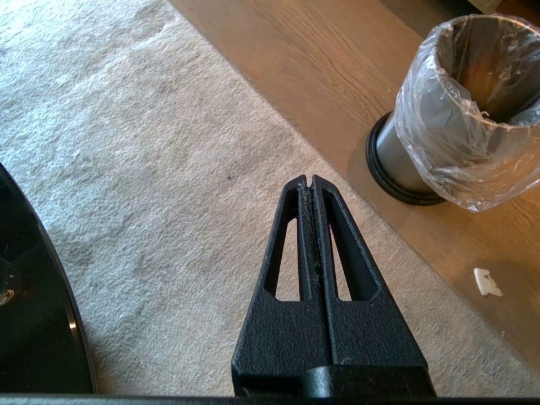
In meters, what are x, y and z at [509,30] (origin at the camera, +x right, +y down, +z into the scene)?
(0.365, -0.263, 0.552)

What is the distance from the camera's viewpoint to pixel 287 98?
2.783 ft

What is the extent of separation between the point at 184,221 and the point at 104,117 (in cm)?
30.6

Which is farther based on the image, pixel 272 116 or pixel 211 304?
pixel 272 116

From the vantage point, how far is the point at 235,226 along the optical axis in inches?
29.17

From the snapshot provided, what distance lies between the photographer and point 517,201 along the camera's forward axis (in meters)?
0.78

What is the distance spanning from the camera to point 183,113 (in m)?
0.82

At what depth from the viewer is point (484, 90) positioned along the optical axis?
606mm

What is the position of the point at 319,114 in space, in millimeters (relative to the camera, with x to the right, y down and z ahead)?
(110, -199, 837)

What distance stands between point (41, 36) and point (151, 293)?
68.0cm

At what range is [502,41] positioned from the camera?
563 millimetres

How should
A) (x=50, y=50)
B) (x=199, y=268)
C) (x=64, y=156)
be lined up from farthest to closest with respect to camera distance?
(x=50, y=50)
(x=64, y=156)
(x=199, y=268)

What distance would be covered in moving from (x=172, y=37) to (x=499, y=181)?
76.9 cm

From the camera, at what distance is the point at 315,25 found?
0.92m

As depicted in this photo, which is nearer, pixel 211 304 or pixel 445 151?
pixel 445 151

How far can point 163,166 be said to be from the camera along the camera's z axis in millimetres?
779

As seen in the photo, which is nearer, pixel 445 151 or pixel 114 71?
pixel 445 151

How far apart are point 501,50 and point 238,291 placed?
23.84 inches

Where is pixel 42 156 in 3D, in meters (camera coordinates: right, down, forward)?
(-0.487, -0.098, 0.788)

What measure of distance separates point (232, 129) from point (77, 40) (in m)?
0.44

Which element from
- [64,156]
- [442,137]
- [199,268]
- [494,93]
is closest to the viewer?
[442,137]

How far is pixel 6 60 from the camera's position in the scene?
0.86 metres

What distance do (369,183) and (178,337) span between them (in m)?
0.49
